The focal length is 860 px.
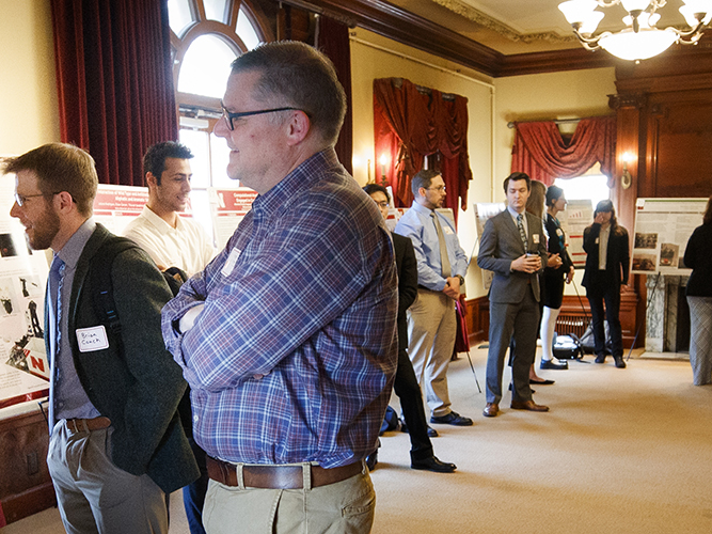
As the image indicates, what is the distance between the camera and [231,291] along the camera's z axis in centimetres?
121

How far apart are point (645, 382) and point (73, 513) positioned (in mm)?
5351

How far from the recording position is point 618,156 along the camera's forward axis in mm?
8934

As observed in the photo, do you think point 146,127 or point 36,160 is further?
point 146,127

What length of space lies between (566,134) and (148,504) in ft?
26.5

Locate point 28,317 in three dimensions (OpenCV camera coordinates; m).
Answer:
(-1.32, 0.20, 3.34)

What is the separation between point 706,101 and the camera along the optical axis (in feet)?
28.0

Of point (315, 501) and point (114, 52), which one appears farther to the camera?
point (114, 52)

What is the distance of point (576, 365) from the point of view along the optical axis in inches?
291

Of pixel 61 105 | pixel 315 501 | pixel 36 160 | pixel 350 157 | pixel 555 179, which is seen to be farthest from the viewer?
pixel 555 179

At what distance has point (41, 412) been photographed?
3782 mm

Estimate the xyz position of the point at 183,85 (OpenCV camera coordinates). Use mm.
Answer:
(-1136, -1180, 5512)

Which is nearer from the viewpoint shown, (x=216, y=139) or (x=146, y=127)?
(x=146, y=127)

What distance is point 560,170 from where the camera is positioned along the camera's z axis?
30.5 ft

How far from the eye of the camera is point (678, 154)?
8695mm

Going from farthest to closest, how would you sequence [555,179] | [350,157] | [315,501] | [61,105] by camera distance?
[555,179] > [350,157] > [61,105] > [315,501]

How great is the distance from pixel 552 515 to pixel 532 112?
657 cm

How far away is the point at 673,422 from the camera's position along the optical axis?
5.24 metres

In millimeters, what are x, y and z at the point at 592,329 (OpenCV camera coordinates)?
(2028, 539, 7563)

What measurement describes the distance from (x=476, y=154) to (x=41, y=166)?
7456mm

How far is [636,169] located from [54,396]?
25.7ft

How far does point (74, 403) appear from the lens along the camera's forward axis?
6.55 feet

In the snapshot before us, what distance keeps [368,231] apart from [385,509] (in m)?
2.60
